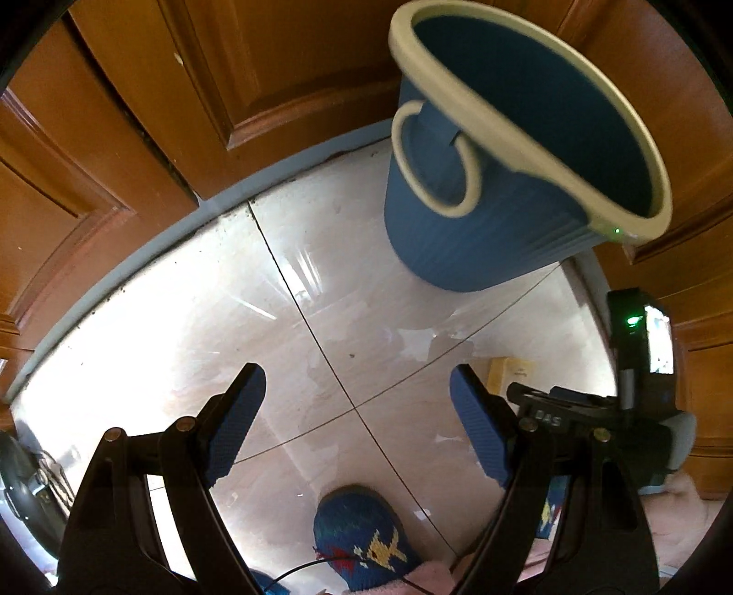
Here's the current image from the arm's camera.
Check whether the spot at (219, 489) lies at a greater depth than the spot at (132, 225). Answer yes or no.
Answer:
Yes.
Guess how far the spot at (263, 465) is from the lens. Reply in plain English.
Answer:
Estimated at 28.3 cm.
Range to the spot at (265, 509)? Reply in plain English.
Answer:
Maybe 26.7 cm.
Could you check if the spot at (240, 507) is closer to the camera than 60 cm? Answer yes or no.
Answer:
Yes.
